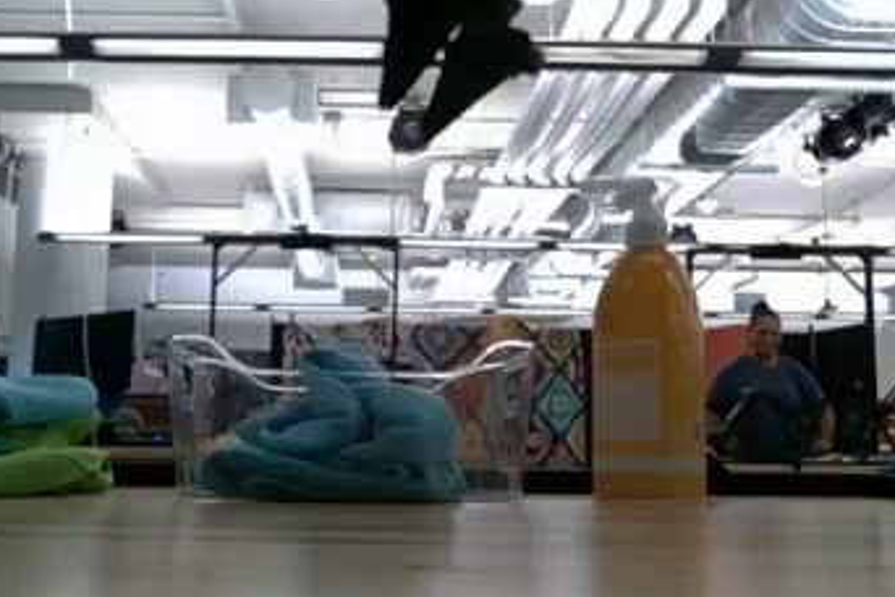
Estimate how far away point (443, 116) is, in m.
0.60
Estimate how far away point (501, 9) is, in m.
0.57
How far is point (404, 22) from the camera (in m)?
0.55
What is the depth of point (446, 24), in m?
0.53
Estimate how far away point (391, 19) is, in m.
0.54
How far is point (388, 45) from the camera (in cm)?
54.9
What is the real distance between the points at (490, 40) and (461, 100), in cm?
4.7
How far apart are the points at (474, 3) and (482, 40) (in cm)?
5.1
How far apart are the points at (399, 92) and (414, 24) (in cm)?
4.2
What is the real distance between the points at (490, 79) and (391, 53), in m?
0.08
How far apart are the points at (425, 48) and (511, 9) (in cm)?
7.9
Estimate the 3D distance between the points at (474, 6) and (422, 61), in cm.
5.7
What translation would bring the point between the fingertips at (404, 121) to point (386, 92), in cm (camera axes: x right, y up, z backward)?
-1.3, 1.0, 3.0
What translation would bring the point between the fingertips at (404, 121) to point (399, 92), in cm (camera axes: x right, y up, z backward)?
-0.5, 0.8, 3.6
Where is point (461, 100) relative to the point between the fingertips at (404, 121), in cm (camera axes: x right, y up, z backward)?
4.1, 1.8, -1.3
